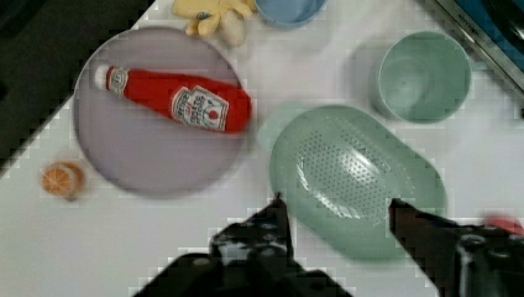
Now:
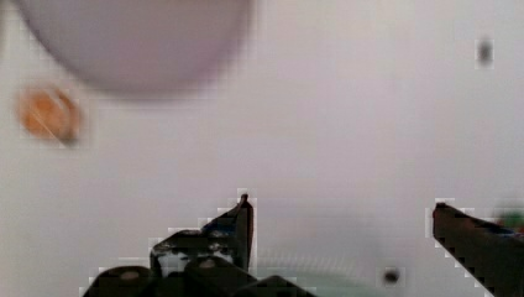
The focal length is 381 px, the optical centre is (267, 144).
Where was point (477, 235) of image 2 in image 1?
on the gripper
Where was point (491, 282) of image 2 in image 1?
on the gripper
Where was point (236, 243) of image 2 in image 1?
on the gripper
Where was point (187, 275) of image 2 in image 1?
on the gripper
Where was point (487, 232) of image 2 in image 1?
on the gripper
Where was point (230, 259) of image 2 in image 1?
on the gripper
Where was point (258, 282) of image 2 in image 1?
on the gripper
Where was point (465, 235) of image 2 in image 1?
on the gripper
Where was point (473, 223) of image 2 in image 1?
on the gripper
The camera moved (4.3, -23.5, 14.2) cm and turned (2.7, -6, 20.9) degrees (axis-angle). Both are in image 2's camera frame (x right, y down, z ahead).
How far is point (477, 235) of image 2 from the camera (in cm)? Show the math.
Match in image 1: it moves with the camera, so can't triangulate
Depth ≈ 13.7 cm
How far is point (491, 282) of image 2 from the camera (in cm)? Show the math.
Match in image 1: it moves with the camera, so can't triangulate
Depth ≈ 12.9 cm
